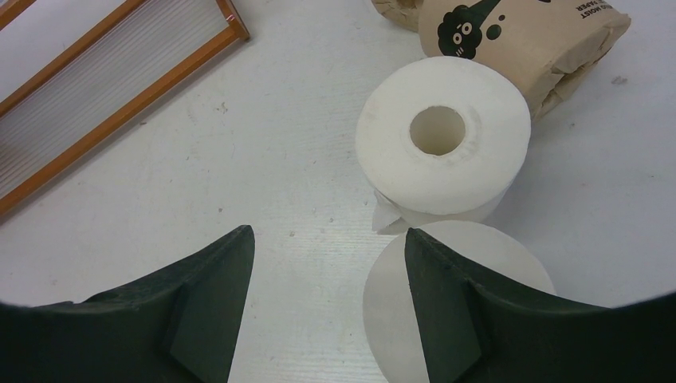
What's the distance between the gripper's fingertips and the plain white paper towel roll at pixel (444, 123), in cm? ~13 centimetres.
